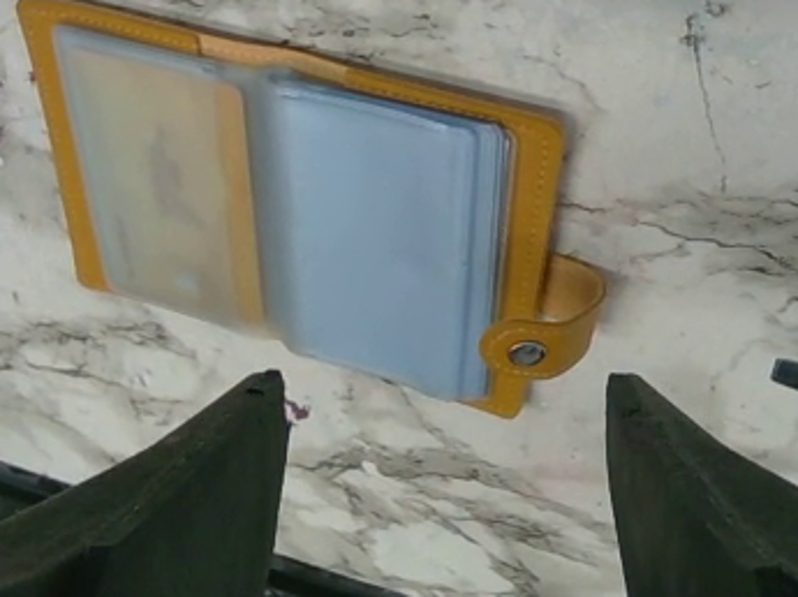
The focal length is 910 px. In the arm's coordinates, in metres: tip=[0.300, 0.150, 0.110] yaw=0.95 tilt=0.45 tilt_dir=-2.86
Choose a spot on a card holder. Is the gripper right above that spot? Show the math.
Card holder: pixel (341, 209)
Spot straight below the gripper: (593, 145)
Offset right in the picture ≈ -0.066 m
Offset up in the picture ≈ -0.024 m
Picture right, in the arm's axes = (cos(yaw), sin(yaw)) = (cos(0.95), sin(0.95)) = (0.582, 0.813)
Picture up, in the arm's axes = (-sin(yaw), cos(yaw)) = (-0.813, 0.582)
Move = offset right * picture right + offset up * picture up = -0.066 * (0.582, 0.813) + (-0.024) * (-0.813, 0.582) = (-0.019, -0.068) m
New position = tip + move = (0.300, 0.150) + (-0.019, -0.068) = (0.281, 0.082) m
Length of the move = sqrt((-0.019)^2 + (-0.068)^2) = 0.071 m
Lined up (within 0.02 m)? 0.071 >= 0.02, so no
